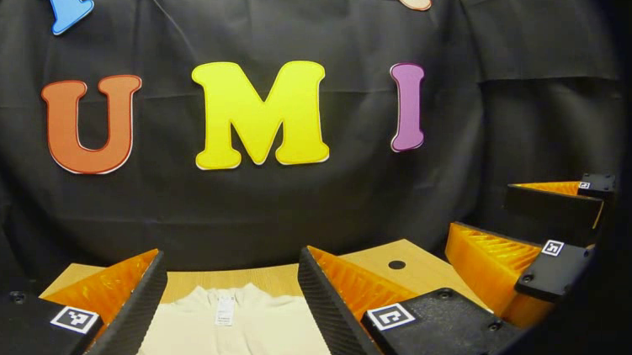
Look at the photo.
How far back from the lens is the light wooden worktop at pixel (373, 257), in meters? 0.756 m.
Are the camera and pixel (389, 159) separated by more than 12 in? Yes.
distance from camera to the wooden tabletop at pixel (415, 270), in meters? 0.662 m.
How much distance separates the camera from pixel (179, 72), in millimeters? 533 mm.
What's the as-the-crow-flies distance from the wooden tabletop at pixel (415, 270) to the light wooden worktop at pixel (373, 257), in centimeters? 14.2 cm.
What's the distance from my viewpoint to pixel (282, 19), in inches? 23.5 in.
